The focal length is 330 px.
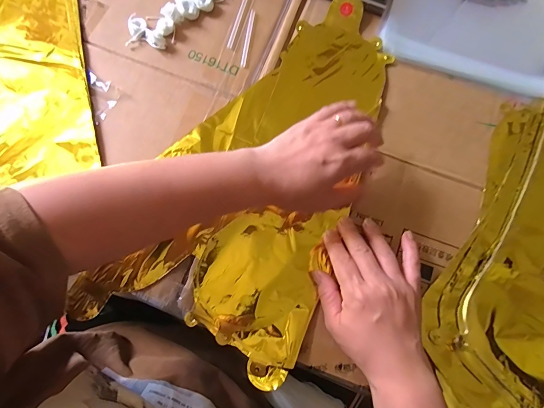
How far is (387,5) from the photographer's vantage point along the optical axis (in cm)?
43.5

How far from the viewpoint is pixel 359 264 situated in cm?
31.4

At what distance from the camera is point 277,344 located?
0.318 metres

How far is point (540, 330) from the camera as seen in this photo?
1.143 feet

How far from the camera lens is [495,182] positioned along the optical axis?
1.279 feet

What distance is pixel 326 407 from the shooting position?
0.490 metres

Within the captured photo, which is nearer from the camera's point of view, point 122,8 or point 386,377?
point 386,377

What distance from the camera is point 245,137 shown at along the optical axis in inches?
14.87

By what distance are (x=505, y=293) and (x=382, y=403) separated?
180 mm

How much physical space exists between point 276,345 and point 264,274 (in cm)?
7.1

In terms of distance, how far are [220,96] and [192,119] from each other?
0.044 metres

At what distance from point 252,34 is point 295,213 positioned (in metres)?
0.236

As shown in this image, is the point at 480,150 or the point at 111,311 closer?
the point at 480,150

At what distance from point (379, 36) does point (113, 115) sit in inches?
13.35

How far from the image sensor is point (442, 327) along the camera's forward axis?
342 millimetres

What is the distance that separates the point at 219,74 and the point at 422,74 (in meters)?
0.249

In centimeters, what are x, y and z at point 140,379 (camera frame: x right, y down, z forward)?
(-15.3, 20.4, 35.4)

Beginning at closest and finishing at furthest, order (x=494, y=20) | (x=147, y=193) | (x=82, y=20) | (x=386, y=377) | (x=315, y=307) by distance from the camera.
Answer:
(x=147, y=193), (x=386, y=377), (x=315, y=307), (x=82, y=20), (x=494, y=20)

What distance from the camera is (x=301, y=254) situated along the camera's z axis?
1.130ft

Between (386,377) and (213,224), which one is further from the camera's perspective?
(213,224)

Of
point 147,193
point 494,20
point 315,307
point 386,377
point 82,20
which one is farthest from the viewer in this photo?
point 494,20

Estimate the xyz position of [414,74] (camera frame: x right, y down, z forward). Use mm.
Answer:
(173, -157, 423)

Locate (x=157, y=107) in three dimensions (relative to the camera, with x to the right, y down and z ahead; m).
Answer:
(-0.134, -0.112, 0.377)
